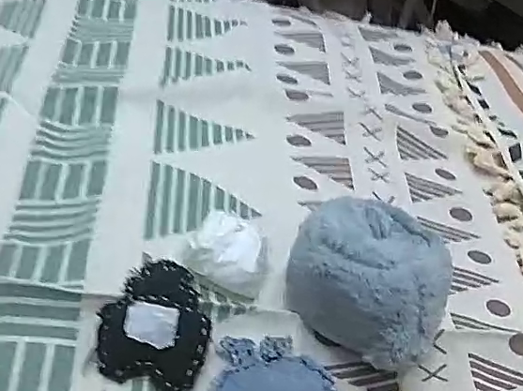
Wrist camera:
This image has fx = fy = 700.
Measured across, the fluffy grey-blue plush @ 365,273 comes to 8.4 cm.
